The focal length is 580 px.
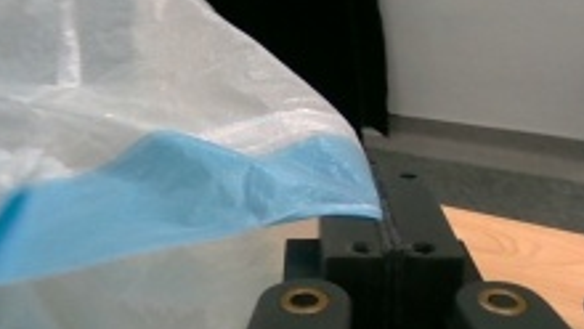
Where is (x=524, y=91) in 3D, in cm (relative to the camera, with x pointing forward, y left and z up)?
(179.1, -73.3, 23.0)

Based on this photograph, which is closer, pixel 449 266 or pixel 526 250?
pixel 449 266

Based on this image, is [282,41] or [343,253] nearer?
[343,253]

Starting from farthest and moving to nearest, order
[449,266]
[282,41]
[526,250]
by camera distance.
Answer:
1. [282,41]
2. [526,250]
3. [449,266]

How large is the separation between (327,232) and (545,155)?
1.92m

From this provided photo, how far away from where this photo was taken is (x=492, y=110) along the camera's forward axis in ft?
6.19

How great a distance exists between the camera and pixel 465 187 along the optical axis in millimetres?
1782

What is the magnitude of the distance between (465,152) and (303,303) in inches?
77.84

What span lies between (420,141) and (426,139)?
22mm

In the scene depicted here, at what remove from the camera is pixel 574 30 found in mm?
1627

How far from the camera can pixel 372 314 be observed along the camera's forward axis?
0.08m

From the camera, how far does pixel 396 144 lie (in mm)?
2106

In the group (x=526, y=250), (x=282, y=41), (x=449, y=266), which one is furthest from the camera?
(x=282, y=41)

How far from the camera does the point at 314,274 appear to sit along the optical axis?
3.46 inches

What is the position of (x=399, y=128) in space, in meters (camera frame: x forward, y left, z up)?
(2.120, -0.398, 0.132)

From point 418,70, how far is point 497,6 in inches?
14.01

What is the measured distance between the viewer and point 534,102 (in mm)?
1790

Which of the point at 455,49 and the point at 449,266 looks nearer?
the point at 449,266

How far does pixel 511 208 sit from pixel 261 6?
0.91m

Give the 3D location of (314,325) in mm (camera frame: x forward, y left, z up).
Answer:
(66, -3, -19)

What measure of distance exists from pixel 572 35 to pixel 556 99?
203mm

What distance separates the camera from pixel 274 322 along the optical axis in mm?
67

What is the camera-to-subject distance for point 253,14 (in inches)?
64.08
